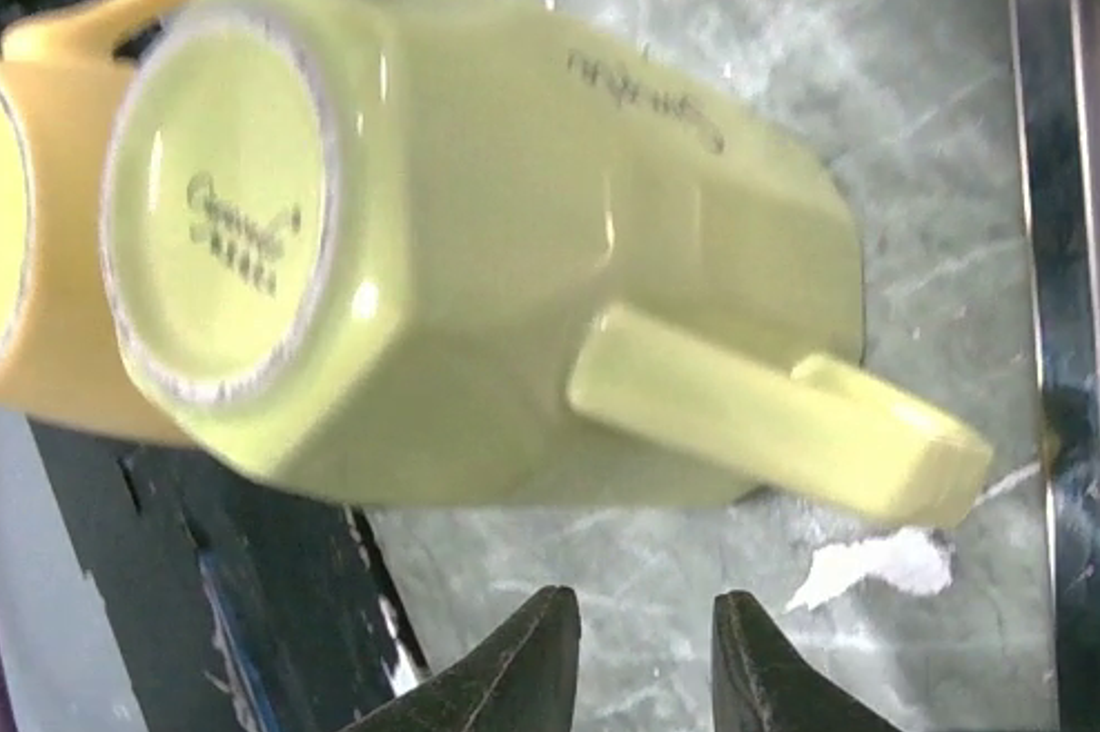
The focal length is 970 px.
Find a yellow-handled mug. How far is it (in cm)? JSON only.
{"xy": [484, 261], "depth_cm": 11.0}
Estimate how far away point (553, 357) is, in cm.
12.0
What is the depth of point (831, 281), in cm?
17.6
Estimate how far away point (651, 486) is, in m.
0.17
